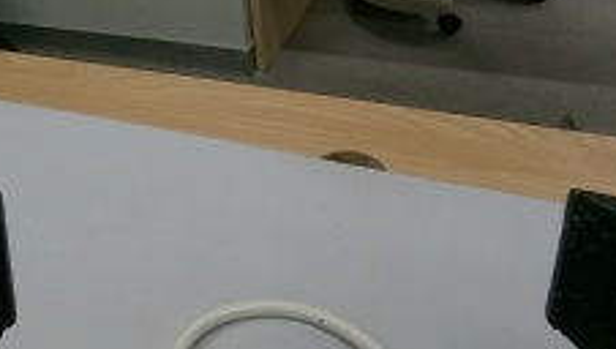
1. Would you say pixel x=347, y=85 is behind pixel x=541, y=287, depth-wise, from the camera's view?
yes
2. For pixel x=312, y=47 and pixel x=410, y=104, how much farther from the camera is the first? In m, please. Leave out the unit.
0.23
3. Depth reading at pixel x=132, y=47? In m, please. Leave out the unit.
1.62
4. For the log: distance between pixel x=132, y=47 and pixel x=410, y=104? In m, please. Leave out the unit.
0.78
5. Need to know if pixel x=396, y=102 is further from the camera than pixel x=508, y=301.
yes
